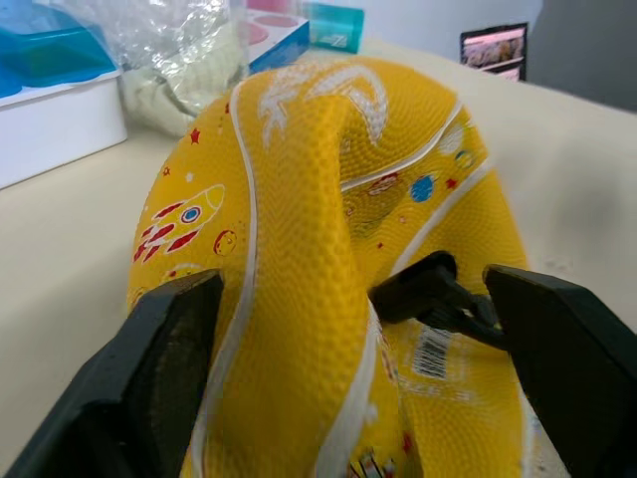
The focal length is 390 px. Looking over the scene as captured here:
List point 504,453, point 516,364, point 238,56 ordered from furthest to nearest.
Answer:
point 238,56 > point 504,453 > point 516,364

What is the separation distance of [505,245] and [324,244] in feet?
0.368

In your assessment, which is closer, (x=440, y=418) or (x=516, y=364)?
(x=516, y=364)

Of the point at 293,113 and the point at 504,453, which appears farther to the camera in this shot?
the point at 504,453

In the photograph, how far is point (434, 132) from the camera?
0.126m

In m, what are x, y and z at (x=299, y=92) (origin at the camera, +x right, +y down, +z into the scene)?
(-0.005, -0.034, 0.090)

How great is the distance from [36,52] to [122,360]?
1.068ft

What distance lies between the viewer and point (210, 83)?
34.8 centimetres

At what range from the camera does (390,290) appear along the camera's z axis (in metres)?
0.147

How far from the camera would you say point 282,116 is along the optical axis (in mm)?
90

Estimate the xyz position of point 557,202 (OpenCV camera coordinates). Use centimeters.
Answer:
(20.3, -3.4, 33.6)

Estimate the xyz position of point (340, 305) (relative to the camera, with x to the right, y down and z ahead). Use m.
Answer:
(0.004, 0.011, 0.071)

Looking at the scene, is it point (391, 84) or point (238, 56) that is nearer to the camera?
point (391, 84)

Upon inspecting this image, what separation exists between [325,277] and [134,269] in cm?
7.4

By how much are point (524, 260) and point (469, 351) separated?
0.046 m

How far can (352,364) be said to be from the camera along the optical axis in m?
0.068

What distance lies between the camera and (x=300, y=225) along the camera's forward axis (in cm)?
7.7

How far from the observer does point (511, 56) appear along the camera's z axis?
37.97 inches

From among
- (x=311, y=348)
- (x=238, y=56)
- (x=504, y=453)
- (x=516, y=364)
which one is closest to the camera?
(x=311, y=348)

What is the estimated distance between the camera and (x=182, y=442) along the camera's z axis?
72mm

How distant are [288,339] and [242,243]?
0.032 meters

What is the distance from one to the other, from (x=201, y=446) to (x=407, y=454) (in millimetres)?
46

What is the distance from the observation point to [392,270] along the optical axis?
15.1cm
